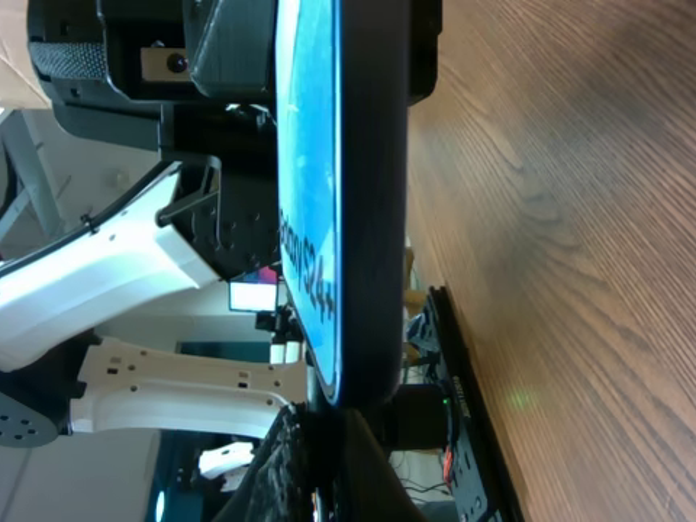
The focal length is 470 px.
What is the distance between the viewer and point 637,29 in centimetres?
26.2

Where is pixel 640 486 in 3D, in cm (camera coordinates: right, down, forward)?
(15.9, 12.2, 25.8)

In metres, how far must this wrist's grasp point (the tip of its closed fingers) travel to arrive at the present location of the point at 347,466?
0.027

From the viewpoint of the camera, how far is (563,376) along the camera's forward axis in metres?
0.327

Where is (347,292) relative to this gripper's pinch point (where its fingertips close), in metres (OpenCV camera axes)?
(0.003, -0.031, -0.044)

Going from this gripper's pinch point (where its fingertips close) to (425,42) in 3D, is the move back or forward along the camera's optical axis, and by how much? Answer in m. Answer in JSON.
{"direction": "forward", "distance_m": 0.055}

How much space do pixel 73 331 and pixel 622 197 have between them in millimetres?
359

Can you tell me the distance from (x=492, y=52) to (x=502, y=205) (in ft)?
0.473

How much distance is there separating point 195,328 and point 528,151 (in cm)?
434.3

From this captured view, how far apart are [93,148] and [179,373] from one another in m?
3.763

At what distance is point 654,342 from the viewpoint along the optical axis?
24.9 cm

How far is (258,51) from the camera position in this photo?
0.114 m

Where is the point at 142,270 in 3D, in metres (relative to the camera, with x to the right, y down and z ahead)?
(-0.125, 0.006, 0.282)

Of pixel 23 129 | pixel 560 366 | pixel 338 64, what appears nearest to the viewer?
pixel 338 64

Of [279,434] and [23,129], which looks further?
[23,129]

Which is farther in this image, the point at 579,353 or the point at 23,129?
the point at 23,129

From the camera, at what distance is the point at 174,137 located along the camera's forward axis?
0.761 ft

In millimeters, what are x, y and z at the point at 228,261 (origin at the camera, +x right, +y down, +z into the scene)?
(-69, 0, 269)

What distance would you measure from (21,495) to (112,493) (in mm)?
666

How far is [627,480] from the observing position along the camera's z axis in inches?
10.53

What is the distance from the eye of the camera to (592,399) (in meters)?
0.297

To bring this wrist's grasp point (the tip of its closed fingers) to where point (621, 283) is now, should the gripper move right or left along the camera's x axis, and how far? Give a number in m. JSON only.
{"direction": "right", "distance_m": 0.160}

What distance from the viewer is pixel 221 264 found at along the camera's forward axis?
273mm

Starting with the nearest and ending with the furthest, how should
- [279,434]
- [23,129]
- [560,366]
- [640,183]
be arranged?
[279,434], [640,183], [560,366], [23,129]

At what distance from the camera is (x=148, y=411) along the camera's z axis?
1.255 feet

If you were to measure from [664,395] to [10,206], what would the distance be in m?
4.028
